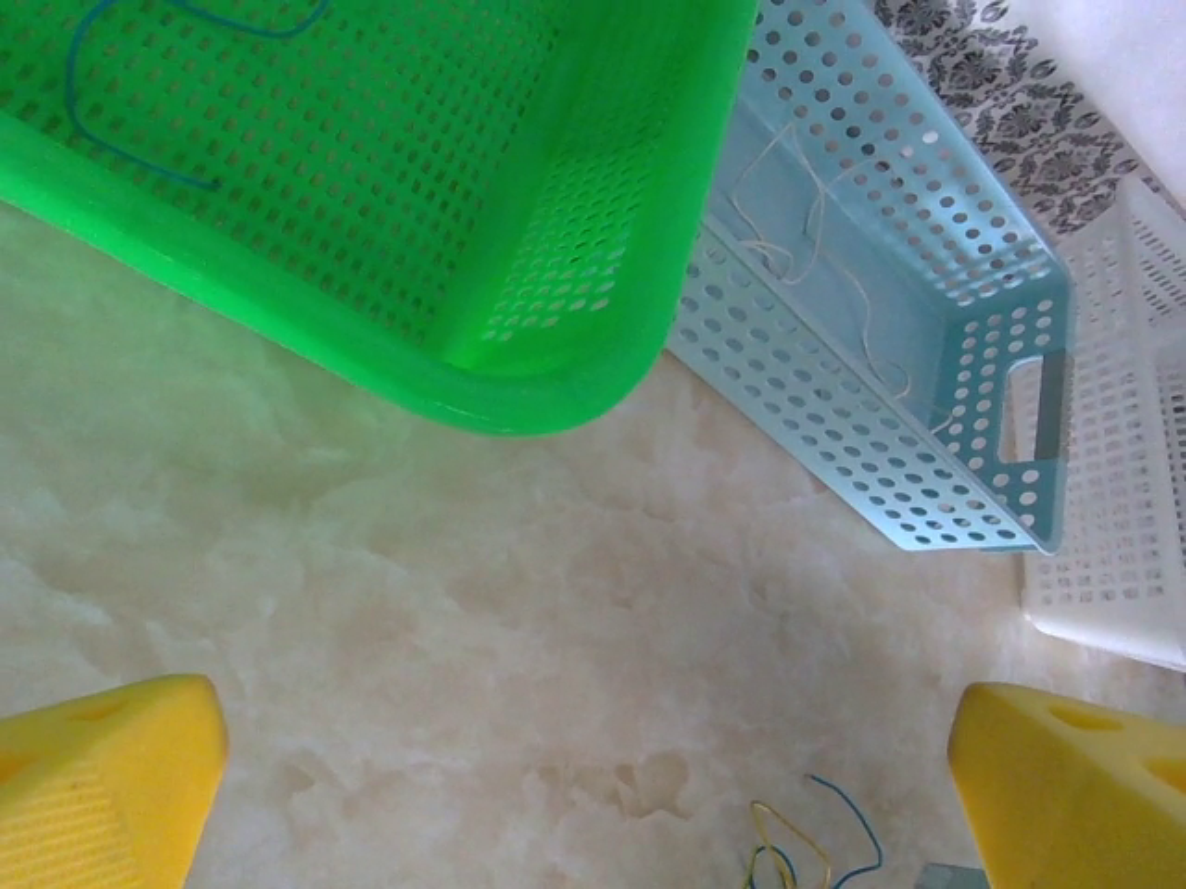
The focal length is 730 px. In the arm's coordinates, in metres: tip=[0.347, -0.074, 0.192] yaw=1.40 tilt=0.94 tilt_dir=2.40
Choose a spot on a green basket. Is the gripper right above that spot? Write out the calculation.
Green basket: at (555, 369)
Going straight down, the gripper lands at: (257, 683)
Error right in the image ≈ 0.050 m
Error up in the image ≈ 0.090 m
Image right, in the arm's axes = (cos(yaw), sin(yaw)) = (cos(1.40), sin(1.40)) = (0.170, 0.985)
Image up, in the arm's axes = (-sin(yaw), cos(yaw)) = (-0.985, 0.170)
Move = error right × image right + error up × image up = 0.050 × (0.170, 0.985) + 0.090 × (-0.985, 0.170) = (-0.080, 0.065) m
Goal = tip + move = (0.347, -0.074) + (-0.080, 0.065) = (0.267, -0.009) m
Distance to move = √((-0.080)² + 0.065²) = 0.103 m
Lined up (within 0.02 m)? 0.103 ≥ 0.02, so no
